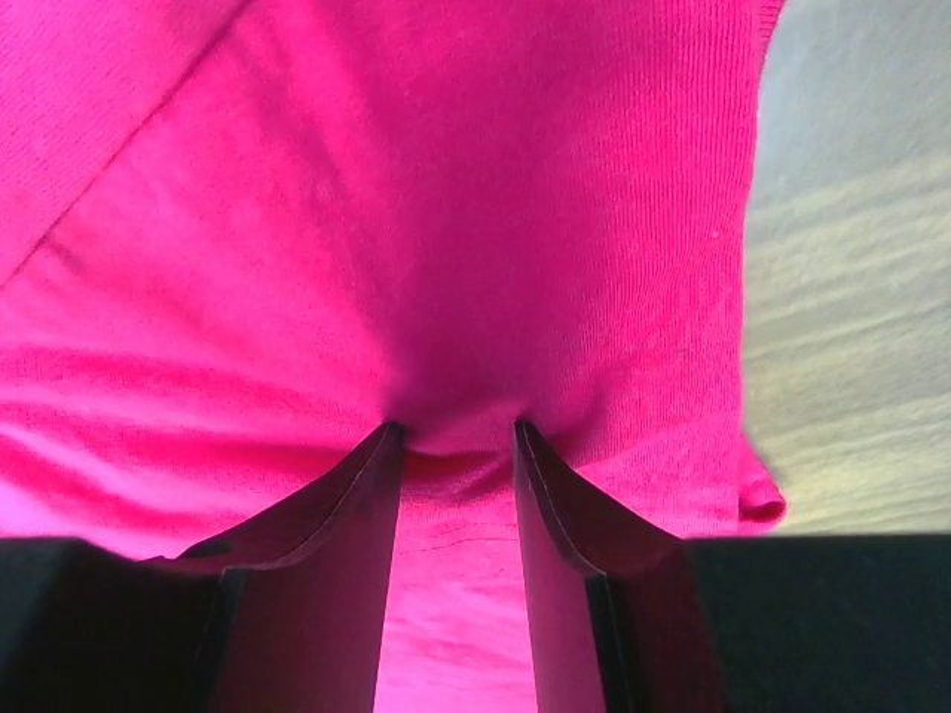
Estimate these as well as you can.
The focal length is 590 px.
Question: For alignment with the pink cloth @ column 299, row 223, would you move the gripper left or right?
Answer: Left.

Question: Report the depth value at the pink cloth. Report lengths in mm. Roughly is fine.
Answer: 115 mm.

